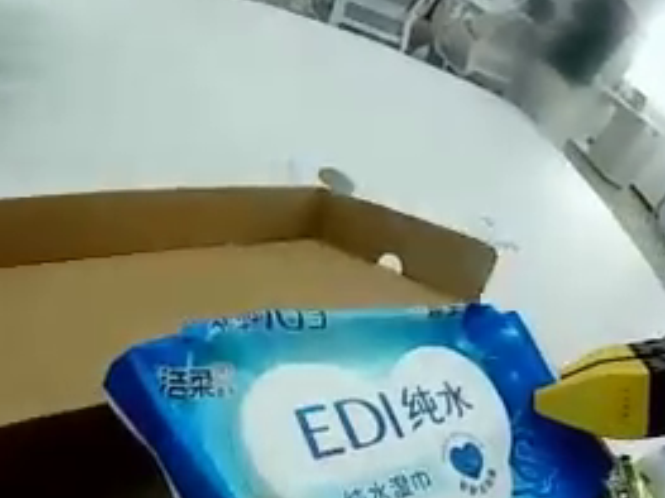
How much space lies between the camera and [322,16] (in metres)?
2.56

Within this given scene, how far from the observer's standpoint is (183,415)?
0.13 metres

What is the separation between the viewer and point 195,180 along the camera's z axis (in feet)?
1.40

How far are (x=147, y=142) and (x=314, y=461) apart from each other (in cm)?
37.1

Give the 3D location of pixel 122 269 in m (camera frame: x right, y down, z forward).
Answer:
(-0.118, 0.011, 0.283)

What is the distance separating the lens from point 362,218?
379 millimetres

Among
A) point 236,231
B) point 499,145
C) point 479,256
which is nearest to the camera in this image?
point 479,256

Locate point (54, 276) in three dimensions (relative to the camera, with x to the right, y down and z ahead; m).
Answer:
(-0.147, 0.014, 0.255)

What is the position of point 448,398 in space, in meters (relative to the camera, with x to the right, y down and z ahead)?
(0.044, 0.053, 0.186)

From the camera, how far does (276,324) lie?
0.16m

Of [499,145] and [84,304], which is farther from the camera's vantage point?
[499,145]

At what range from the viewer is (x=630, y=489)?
0.39 m

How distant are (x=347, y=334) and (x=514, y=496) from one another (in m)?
0.09

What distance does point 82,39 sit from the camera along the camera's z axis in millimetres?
540

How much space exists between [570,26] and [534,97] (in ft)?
1.77

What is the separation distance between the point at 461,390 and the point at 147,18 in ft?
2.19

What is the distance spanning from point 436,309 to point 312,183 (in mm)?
305

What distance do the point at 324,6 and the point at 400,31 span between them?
42.0cm

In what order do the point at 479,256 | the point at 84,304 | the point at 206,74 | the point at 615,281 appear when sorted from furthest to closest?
1. the point at 615,281
2. the point at 206,74
3. the point at 479,256
4. the point at 84,304

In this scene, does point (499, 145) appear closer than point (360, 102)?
No

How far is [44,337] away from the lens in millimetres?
194

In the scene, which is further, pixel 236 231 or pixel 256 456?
pixel 236 231

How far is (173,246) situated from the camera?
327mm
